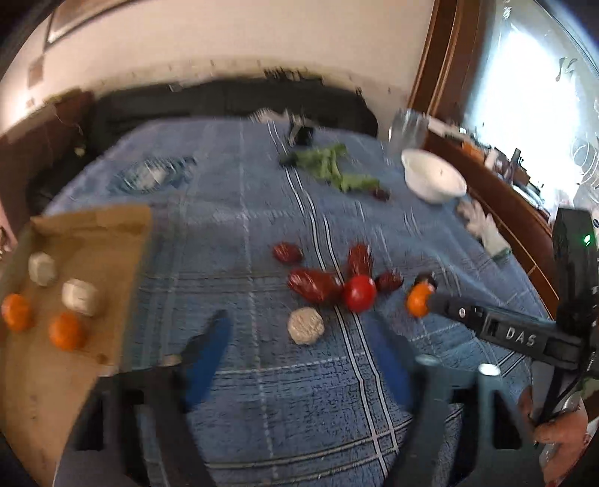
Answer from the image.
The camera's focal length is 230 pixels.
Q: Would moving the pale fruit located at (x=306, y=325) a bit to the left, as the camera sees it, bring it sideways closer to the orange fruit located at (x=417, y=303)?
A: no
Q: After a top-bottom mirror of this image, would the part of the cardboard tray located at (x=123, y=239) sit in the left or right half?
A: left
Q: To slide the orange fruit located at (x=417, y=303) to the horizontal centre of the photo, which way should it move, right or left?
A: left
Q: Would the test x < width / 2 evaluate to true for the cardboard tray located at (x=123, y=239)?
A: yes
